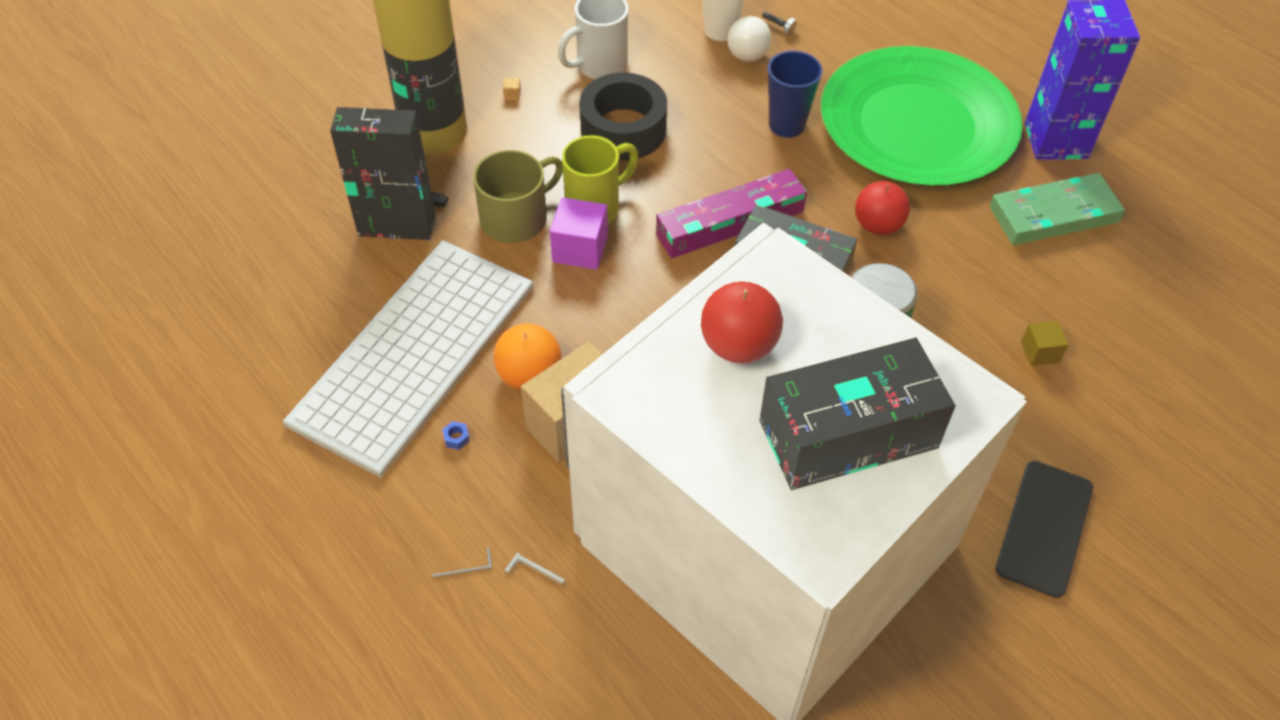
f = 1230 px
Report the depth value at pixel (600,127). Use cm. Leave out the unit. 155
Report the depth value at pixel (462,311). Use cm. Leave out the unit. 141
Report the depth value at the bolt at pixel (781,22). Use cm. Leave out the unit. 172
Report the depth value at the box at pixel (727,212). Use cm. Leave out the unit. 148
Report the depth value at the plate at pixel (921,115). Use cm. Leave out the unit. 163
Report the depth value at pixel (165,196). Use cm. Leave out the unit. 154
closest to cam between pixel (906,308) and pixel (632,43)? pixel (906,308)
